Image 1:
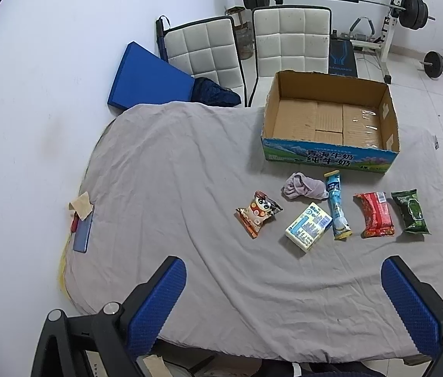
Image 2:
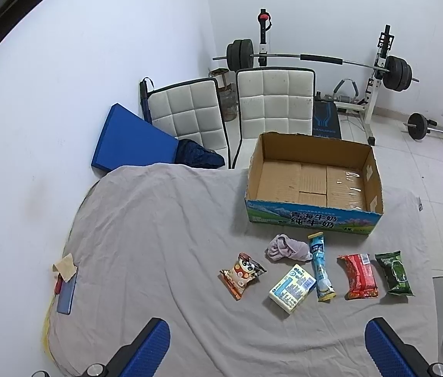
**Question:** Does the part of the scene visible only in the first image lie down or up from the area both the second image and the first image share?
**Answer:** Down

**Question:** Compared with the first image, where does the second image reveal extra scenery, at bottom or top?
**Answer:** Top

